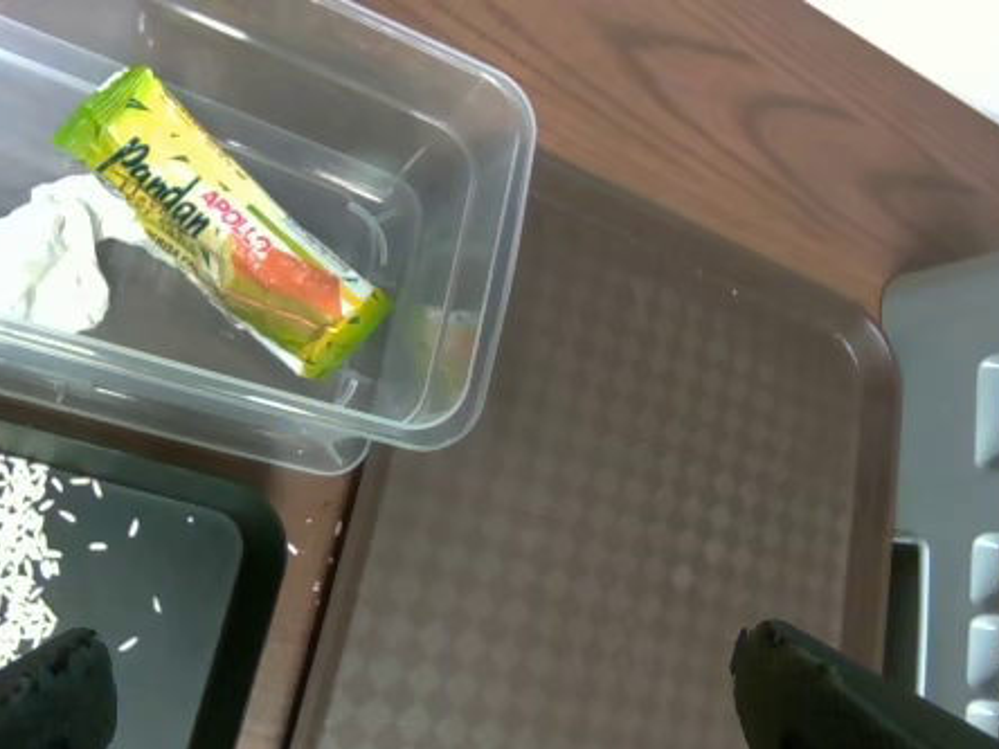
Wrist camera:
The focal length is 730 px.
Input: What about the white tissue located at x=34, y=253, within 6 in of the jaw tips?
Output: Nope.
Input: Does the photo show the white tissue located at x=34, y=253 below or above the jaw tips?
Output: In the photo, the white tissue located at x=34, y=253 is above the jaw tips.
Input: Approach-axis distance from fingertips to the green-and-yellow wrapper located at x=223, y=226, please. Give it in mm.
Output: Estimated 219 mm.
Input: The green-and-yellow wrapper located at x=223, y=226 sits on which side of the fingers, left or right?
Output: I'd say left.
